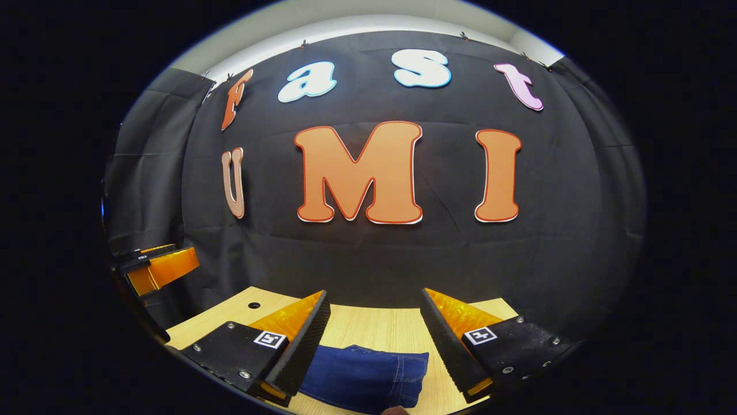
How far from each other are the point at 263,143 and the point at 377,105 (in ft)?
1.303

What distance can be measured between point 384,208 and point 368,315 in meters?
0.446

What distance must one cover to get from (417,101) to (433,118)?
76 mm

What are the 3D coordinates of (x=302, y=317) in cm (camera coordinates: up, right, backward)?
(-7.7, -4.4, -9.6)

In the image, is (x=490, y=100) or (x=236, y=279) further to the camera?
(x=236, y=279)

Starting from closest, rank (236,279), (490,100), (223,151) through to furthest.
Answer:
(490,100) < (223,151) < (236,279)

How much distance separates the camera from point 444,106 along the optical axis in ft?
1.389

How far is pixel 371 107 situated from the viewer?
0.456 meters

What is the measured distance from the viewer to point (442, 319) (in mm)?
92

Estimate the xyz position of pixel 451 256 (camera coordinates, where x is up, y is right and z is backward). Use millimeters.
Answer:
(-153, 252, -518)

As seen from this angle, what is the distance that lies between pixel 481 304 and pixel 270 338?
78.7cm

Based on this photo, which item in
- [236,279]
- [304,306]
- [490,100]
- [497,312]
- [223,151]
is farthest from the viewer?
[236,279]

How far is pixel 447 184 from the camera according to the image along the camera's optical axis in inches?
18.59

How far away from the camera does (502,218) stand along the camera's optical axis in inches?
18.38

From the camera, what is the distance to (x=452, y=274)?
0.534 meters

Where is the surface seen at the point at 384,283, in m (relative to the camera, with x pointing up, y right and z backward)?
(-0.269, 0.048, -0.570)

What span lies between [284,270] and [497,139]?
88.2 cm

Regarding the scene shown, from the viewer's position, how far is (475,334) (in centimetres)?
6.1

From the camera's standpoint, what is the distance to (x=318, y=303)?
119mm

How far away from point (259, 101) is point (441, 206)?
0.779m

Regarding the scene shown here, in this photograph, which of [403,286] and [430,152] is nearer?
[430,152]

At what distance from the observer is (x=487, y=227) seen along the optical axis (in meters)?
0.482
